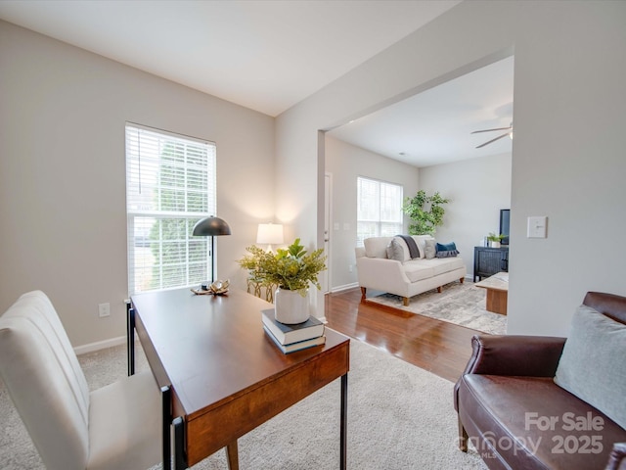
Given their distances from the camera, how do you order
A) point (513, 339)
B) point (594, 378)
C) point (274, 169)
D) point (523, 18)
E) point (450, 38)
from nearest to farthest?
point (594, 378) → point (513, 339) → point (523, 18) → point (450, 38) → point (274, 169)

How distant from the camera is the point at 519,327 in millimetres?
1485

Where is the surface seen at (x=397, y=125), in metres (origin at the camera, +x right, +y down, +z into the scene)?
(1.29, -1.66, 3.75)

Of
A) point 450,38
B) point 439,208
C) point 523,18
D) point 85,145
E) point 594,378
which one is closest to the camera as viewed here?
point 594,378

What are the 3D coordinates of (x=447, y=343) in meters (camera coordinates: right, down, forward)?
(1.34, 1.08, 2.47)

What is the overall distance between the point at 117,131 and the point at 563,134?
3.39 metres

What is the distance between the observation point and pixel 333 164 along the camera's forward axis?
4336 millimetres

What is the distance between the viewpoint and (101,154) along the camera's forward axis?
2275mm

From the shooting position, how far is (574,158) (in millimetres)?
1284

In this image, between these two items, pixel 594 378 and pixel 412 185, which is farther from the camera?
pixel 412 185

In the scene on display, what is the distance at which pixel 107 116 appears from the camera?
2.30 m

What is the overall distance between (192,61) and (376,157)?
375 centimetres

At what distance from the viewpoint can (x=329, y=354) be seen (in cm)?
94

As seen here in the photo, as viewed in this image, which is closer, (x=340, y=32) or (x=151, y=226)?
(x=340, y=32)

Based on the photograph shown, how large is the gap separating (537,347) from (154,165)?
10.9ft

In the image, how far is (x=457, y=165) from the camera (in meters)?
5.64

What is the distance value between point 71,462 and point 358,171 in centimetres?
478

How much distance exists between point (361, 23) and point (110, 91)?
233 cm

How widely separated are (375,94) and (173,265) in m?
2.70

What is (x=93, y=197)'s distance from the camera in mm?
2250

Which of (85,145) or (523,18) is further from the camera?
(85,145)

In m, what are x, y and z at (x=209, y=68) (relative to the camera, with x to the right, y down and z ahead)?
(-1.02, -1.65, 2.45)

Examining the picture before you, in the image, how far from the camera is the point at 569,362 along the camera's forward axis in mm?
1046
